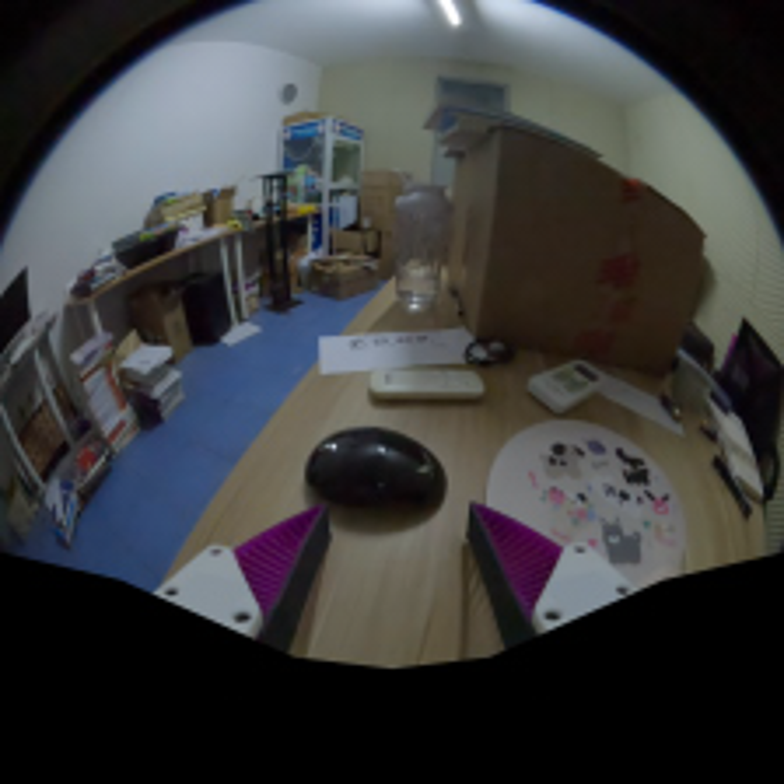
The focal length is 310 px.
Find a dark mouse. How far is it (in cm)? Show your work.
Position in the image: (358, 467)
Endpoints: (309, 467), (439, 467)
Size in pixels = 439 - 309 = 130 px
Physical size ≈ 9.4 cm
Distance = focal length * physical size / size in pixels = 310 * 9.4 / 130 = 22.4 cm
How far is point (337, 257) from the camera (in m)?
2.672
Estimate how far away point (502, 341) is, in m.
0.397
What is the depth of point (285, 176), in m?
1.889
